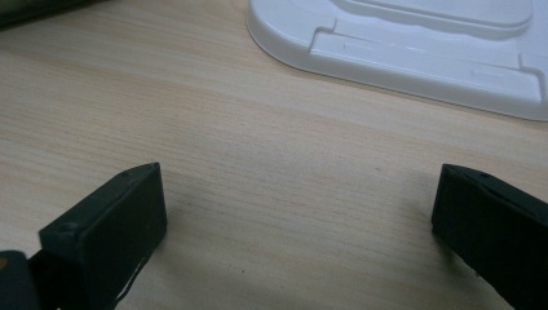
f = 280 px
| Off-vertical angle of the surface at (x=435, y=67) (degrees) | 89 |
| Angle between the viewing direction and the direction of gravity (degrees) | 27 |
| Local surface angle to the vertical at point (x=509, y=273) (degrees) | 7 |
